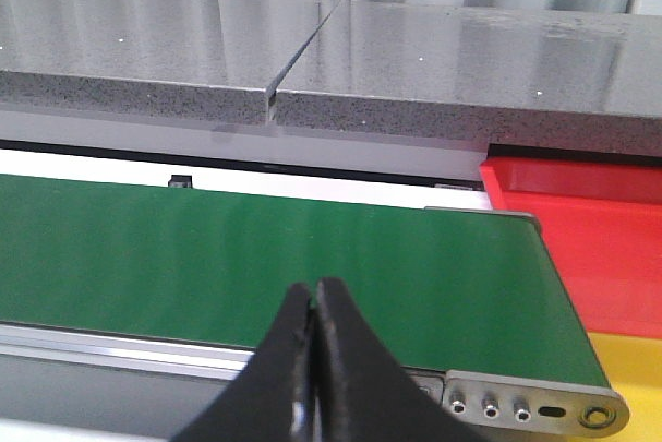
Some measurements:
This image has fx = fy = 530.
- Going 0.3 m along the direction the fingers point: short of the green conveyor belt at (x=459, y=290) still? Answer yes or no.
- no
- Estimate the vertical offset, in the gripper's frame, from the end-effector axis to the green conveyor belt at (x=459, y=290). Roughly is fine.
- down: 9 cm
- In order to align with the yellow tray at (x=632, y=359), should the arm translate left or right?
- right
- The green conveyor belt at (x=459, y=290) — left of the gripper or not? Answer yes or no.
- no
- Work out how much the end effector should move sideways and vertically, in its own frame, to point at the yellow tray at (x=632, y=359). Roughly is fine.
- right: 19 cm / down: 15 cm
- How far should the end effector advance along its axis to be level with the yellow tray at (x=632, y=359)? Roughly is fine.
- 16 cm
